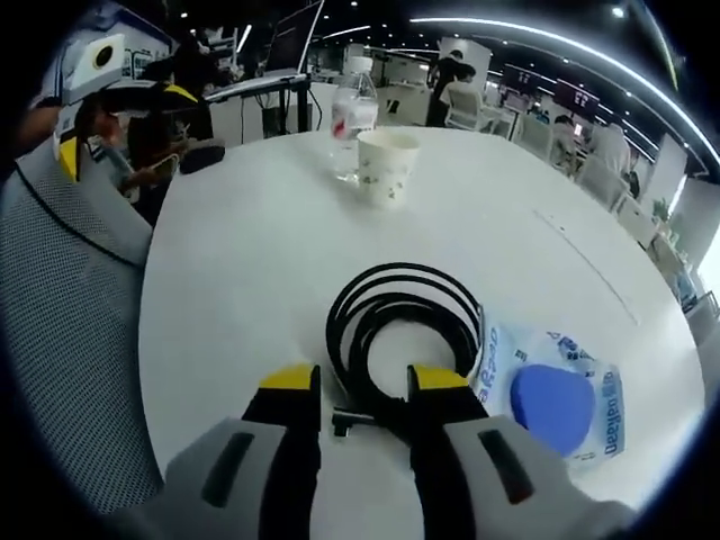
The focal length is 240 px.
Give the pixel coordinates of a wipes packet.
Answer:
[552, 401]

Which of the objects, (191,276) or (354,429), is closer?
(354,429)

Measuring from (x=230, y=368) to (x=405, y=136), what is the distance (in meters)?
0.295

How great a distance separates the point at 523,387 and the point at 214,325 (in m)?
0.228

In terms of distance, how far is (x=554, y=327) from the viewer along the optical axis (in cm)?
17.6

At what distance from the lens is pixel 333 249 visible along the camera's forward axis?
0.735 feet

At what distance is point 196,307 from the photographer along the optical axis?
162 millimetres

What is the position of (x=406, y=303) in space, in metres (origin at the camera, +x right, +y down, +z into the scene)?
(0.033, 0.030, 0.180)

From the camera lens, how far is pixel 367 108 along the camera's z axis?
0.248 meters

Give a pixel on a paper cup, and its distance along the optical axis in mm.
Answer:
[385,165], 235 mm

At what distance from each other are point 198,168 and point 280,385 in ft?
1.449

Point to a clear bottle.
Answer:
[352, 111]

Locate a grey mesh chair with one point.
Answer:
[68, 293]

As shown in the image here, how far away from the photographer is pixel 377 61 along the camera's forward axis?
13.546 feet

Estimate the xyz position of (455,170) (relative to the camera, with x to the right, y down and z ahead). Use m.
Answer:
(0.173, -0.179, 0.402)

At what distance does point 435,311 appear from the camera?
0.574 feet

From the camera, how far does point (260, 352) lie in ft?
0.482

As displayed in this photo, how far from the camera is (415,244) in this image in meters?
0.239

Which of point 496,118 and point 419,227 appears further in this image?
point 496,118

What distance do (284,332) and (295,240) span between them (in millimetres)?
101

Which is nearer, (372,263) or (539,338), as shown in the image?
(539,338)
